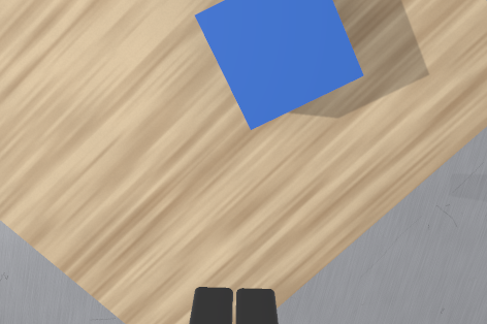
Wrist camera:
Distance of the cube from the lens?
From the lens, the cube is about 174 mm away.

Where does the cube lie vertically with respect to the gripper's line of approach, according to the wrist camera?
To bring the jaws onto the cube vertically in the wrist view, the gripper should travel 60 mm up.

Looking at the gripper, is the cube off to its left or its right?
With the gripper as reference, the cube sits to the right.

Are the gripper fingertips closer than 60 mm to pixel <92, 105>? (yes/no)
no

